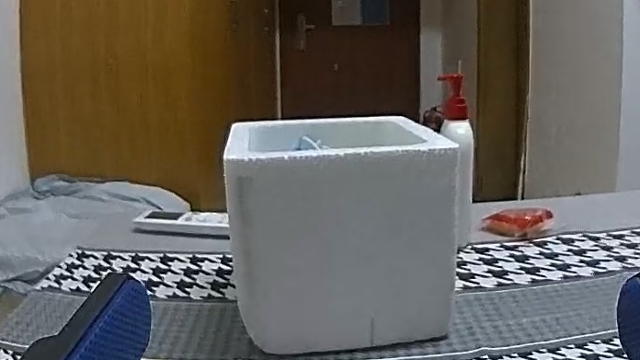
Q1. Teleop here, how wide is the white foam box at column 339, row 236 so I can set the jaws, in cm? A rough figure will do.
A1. 17 centimetres, roughly.

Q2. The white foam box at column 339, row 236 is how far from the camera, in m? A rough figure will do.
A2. Somewhere near 0.41 metres.

